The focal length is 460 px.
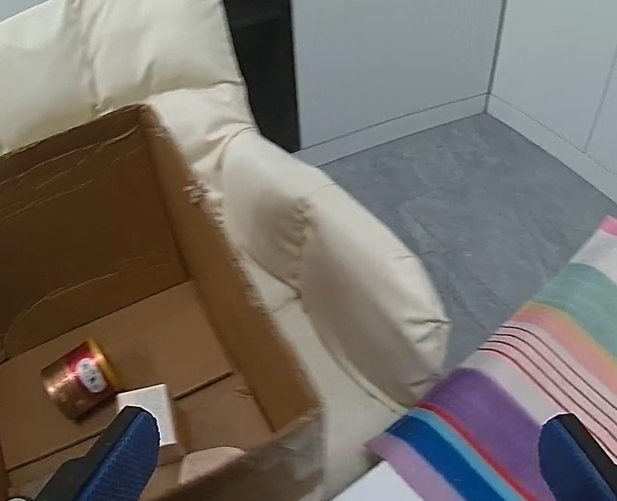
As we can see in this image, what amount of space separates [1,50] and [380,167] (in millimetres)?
1069

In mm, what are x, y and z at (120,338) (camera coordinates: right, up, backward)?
(-196, -88, -439)

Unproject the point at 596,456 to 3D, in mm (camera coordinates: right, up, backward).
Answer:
(60, -43, -75)

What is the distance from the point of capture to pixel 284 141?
1.216m

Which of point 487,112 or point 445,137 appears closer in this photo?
point 445,137

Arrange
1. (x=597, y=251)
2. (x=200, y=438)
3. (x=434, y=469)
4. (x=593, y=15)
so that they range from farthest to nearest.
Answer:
(x=593, y=15) → (x=597, y=251) → (x=200, y=438) → (x=434, y=469)

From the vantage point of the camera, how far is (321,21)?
1.021 meters

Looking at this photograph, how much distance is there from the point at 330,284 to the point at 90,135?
243 mm

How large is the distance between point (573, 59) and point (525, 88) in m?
0.233

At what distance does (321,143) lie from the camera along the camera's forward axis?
4.217ft

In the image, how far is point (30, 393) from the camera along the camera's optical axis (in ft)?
1.288

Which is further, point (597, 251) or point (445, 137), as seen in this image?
point (445, 137)

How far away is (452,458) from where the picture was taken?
0.991ft

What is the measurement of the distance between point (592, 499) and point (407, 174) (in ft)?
4.170

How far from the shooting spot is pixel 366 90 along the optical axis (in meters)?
1.236

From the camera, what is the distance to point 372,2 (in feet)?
3.422

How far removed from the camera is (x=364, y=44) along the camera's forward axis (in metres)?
1.123

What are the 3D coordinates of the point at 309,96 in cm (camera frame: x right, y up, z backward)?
(-0.3, 40.6, -115.6)

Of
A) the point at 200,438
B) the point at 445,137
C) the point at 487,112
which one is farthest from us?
the point at 487,112

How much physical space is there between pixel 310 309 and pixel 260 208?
0.111m

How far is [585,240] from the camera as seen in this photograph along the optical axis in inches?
42.23

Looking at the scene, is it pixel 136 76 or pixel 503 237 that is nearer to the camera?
pixel 136 76

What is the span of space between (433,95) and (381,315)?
1195 millimetres
